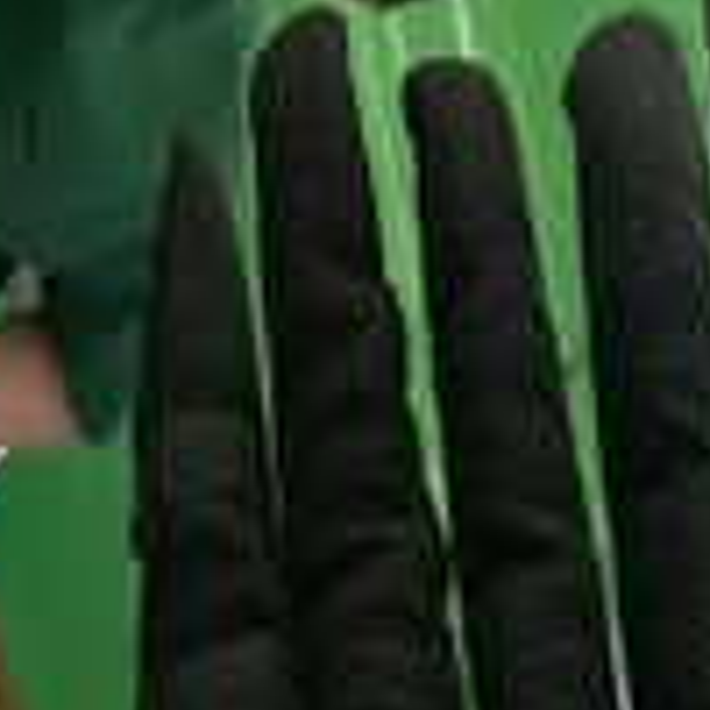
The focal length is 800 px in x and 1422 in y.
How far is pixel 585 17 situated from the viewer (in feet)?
4.868

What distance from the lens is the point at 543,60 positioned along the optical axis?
4.869 feet

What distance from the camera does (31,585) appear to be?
1.395 m

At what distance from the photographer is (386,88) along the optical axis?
1.459 metres

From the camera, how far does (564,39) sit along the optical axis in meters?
1.484
